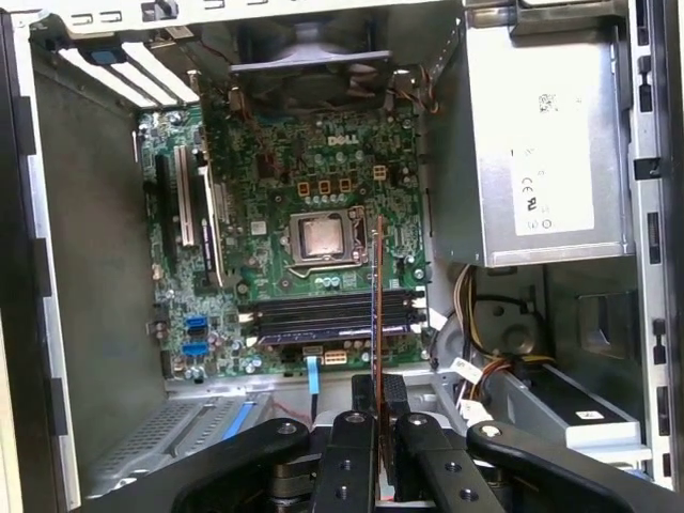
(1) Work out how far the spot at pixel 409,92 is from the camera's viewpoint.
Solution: Seen from the camera, the spot at pixel 409,92 lies at a depth of 33.0 cm.
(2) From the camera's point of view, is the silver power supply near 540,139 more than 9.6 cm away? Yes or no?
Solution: yes
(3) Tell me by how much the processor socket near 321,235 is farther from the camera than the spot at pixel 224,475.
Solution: From the viewpoint, the processor socket near 321,235 is farther than the spot at pixel 224,475 by approximately 28.2 cm.
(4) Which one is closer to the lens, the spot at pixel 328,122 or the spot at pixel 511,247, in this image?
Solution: Of the spot at pixel 328,122 and the spot at pixel 511,247, the one in front from the camera's view is the spot at pixel 511,247.
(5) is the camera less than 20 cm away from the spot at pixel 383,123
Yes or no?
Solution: no
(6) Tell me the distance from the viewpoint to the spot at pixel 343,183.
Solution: The range from the camera to the spot at pixel 343,183 is 36.6 cm.
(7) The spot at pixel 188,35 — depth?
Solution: The z-distance from the camera to the spot at pixel 188,35 is 23.2 cm.
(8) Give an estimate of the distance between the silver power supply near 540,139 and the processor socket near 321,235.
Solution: The Euclidean distance from the silver power supply near 540,139 to the processor socket near 321,235 measures 19.6 cm.
